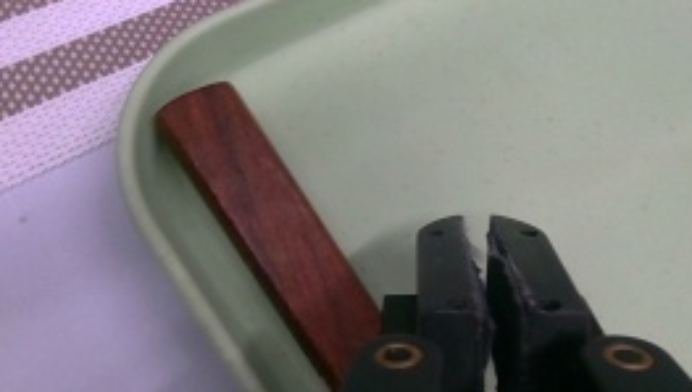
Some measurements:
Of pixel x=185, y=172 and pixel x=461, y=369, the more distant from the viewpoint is pixel x=185, y=172.
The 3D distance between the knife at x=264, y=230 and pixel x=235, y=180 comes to 0.5 inches.
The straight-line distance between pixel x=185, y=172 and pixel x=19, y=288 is 1.4 inches.
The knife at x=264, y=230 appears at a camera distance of 4.3 inches.
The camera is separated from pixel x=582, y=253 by 4.7 inches.
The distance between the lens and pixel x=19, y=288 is 4.4 inches.
